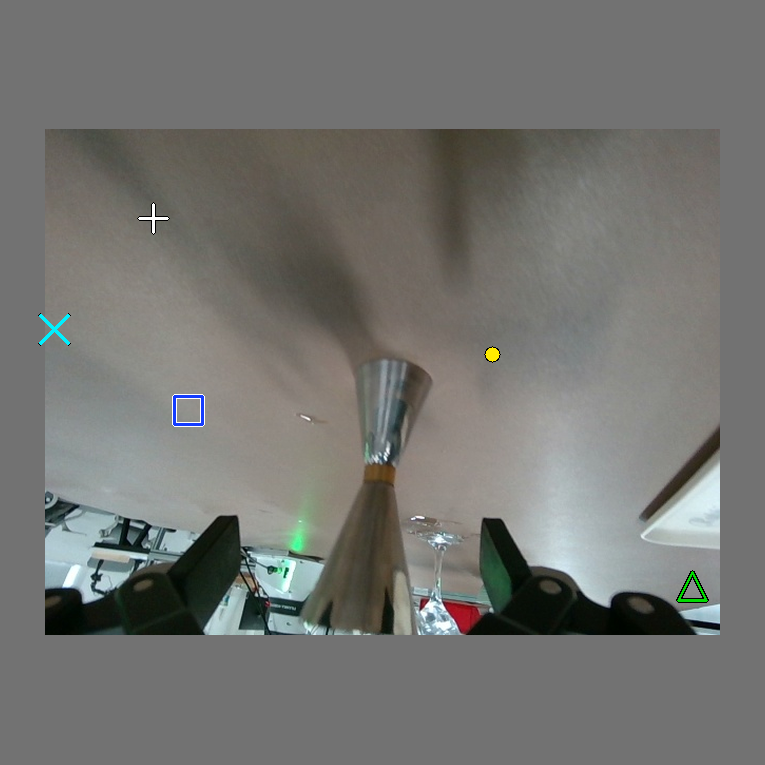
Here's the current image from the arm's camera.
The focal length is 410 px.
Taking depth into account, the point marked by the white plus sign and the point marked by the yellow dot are 14.3 cm apart.
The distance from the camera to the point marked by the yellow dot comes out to 18.4 cm.
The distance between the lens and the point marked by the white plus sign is 14.0 cm.
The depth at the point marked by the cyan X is 21.5 cm.
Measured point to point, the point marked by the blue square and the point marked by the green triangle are 83.8 cm apart.
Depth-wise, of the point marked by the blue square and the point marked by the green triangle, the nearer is the point marked by the blue square.
